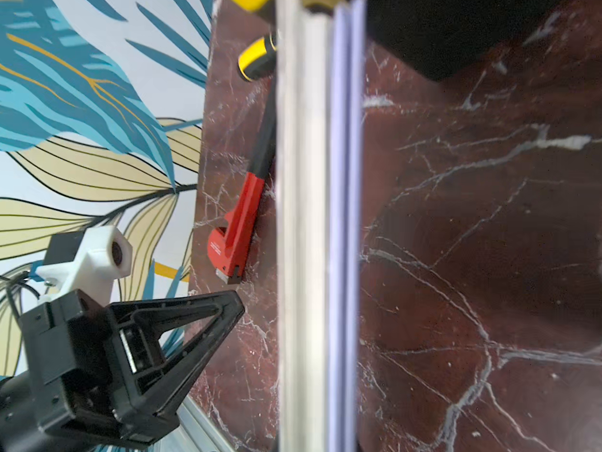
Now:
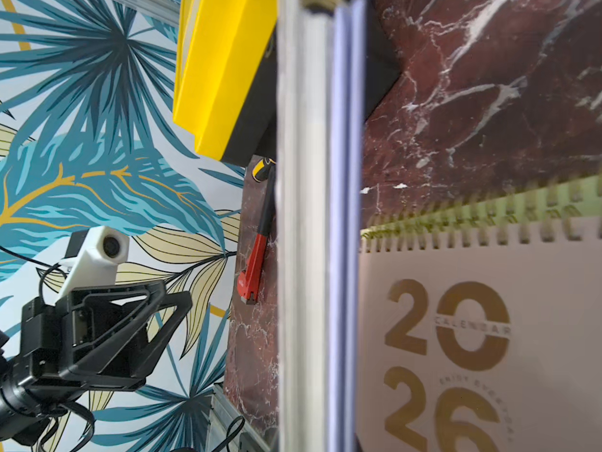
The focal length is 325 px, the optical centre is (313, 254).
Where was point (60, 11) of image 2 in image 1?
out of view
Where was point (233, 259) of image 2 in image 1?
[189, 197]
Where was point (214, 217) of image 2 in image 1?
[156, 129]
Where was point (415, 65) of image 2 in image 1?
out of view
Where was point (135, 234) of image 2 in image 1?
[14, 149]
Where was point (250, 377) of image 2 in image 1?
[234, 386]
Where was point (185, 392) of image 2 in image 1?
hidden
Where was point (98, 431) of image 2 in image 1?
out of view
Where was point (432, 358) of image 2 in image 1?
out of view
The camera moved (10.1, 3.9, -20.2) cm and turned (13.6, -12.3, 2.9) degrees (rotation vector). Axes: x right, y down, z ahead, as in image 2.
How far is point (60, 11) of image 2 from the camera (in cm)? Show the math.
Same point in image 1: out of view, so can't triangulate
Estimated depth ≈ 60.6 cm
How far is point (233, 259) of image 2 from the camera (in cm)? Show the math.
Same point in image 1: (189, 197)
Lens distortion: small
Without the rotation = (189, 197) rotated by (-13.6, 12.3, -2.9) degrees = (264, 280)
Parallax in x = 264 - 233 = 31 px
Pixels from centre = 264 - 313 = -49 px
Depth = (focal length · move right - pixels from centre · move ahead) / parallax = (325 · 10.1 - (-49) · (-20.2)) / 31 = (3282.5 - 989.8) / 31 = 2292.7 / 31 = 74.0 cm
